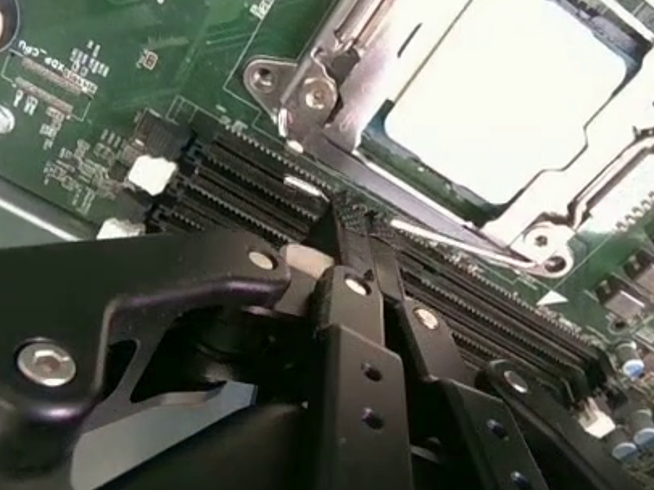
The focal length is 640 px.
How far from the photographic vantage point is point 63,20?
14.9 cm

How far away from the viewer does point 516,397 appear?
0.112m

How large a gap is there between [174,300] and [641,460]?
198 millimetres

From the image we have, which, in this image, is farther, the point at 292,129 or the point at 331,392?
the point at 292,129

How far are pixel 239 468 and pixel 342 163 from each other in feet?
0.336

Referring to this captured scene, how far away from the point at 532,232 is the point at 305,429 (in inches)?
4.15

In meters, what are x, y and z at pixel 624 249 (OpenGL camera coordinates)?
(0.081, -0.001, -0.176)

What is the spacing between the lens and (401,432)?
8.2 cm

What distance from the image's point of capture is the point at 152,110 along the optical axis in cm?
15.9

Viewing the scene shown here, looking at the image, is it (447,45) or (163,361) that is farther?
(447,45)

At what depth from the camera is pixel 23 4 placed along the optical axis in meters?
0.147

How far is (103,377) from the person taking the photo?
72 millimetres

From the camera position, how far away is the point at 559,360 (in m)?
0.196

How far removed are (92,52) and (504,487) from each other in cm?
13.1

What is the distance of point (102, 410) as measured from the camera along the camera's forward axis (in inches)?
3.51

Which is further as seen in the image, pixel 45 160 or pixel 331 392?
pixel 45 160

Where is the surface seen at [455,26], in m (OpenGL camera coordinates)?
(0.027, 0.046, -0.139)

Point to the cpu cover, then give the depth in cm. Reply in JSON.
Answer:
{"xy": [342, 29], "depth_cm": 14.2}
